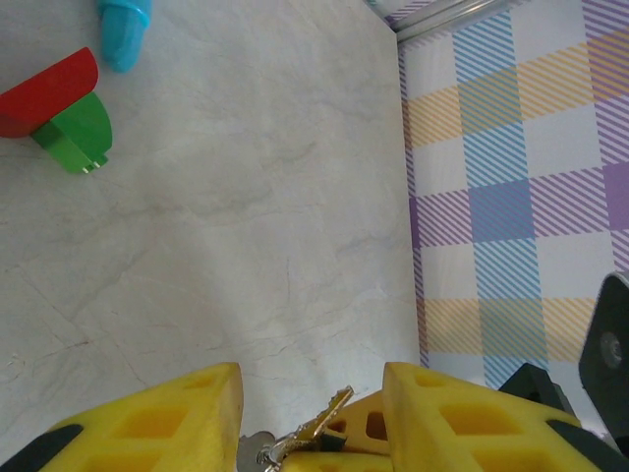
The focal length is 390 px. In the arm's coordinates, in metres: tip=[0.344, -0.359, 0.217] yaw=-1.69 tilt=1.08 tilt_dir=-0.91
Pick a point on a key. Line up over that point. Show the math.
Key: pixel (316, 425)
Going straight down, the gripper lands at: (22, 350)
Error right in the image ≈ 0.029 m
Error up in the image ≈ -0.019 m
Image right, in the arm's axes = (cos(yaw), sin(yaw)) = (cos(-1.69), sin(-1.69)) = (-0.119, -0.993)
Image up, in the arm's axes = (-sin(yaw), cos(yaw)) = (0.993, -0.119)
Move = error right × image right + error up × image up = 0.029 × (-0.119, -0.993) + (-0.019) × (0.993, -0.119) = (-0.022, -0.027) m
New position = tip + move = (0.344, -0.359) + (-0.022, -0.027) = (0.322, -0.386) m
Distance to move = √((-0.022)² + (-0.027)²) = 0.035 m
Already lined up (within 0.02 m)? 0.035 ≥ 0.02, so no
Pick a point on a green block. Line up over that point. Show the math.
Green block: pixel (77, 132)
Going straight down, the gripper lands at: (22, 350)
Error right in the image ≈ -0.001 m
Error up in the image ≈ 0.116 m
Image right, in the arm's axes = (cos(yaw), sin(yaw)) = (cos(-1.69), sin(-1.69)) = (-0.119, -0.993)
Image up, in the arm's axes = (-sin(yaw), cos(yaw)) = (0.993, -0.119)
Move = error right × image right + error up × image up = -0.001 × (-0.119, -0.993) + 0.116 × (0.993, -0.119) = (0.115, -0.013) m
New position = tip + move = (0.344, -0.359) + (0.115, -0.013) = (0.459, -0.372) m
Distance to move = √(0.115² + (-0.013)²) = 0.116 m
Already lined up (within 0.02 m)? 0.116 ≥ 0.02, so no
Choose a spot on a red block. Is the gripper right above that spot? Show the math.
Red block: pixel (47, 93)
Going straight down, the gripper lands at: (22, 350)
Error right in the image ≈ -0.018 m (measured in the arm's xy plane; from this camera angle, the point appears right of the landing spot)
Error up in the image ≈ 0.130 m
Image right, in the arm's axes = (cos(yaw), sin(yaw)) = (cos(-1.69), sin(-1.69)) = (-0.119, -0.993)
Image up, in the arm's axes = (-sin(yaw), cos(yaw)) = (0.993, -0.119)
Move = error right × image right + error up × image up = -0.018 × (-0.119, -0.993) + 0.130 × (0.993, -0.119) = (0.131, 0.002) m
New position = tip + move = (0.344, -0.359) + (0.131, 0.002) = (0.475, -0.357) m
Distance to move = √(0.131² + 0.002²) = 0.131 m
Lined up (within 0.02 m)? 0.131 ≥ 0.02, so no
